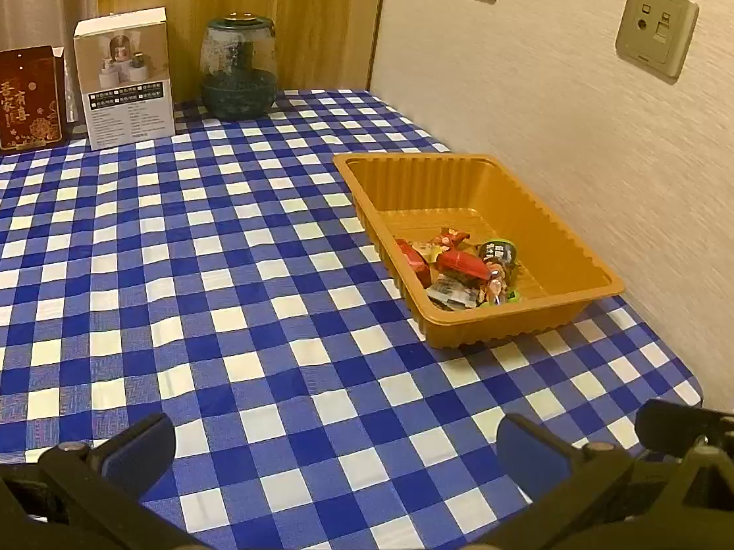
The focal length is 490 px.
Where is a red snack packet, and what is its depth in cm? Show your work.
Location: (461, 263)
Opposite edges: (437, 258), (488, 269)
Span in the image = sqrt((488 - 437)^2 + (269 - 258)^2) = 52 px
Physical span: about 4.9 cm
Depth = focal length * physical span / span in the image = 490 * 4.9 / 52 = 46.2 cm
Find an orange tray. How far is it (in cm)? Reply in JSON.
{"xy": [406, 197], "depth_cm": 57.4}
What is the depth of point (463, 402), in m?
0.372
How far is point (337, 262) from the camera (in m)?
0.495
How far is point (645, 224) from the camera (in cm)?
44.9
